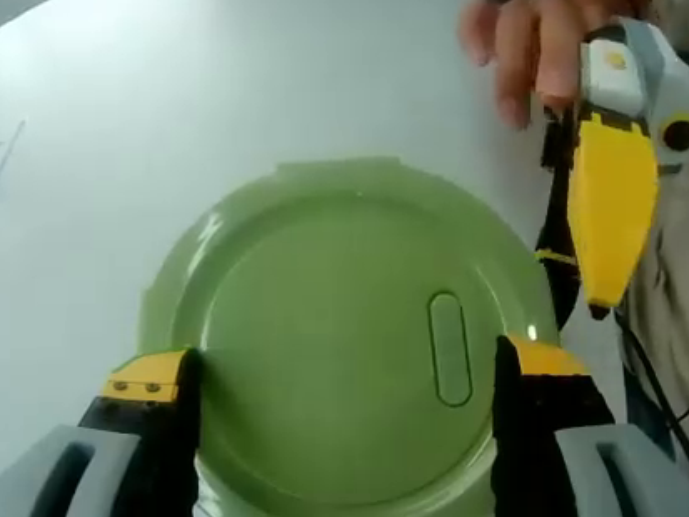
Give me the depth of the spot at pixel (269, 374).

It's about 0.120 m away.

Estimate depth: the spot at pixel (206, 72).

0.272 m from the camera.

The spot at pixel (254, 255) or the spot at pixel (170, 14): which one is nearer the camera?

the spot at pixel (254, 255)

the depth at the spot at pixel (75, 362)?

Approximately 0.181 m.

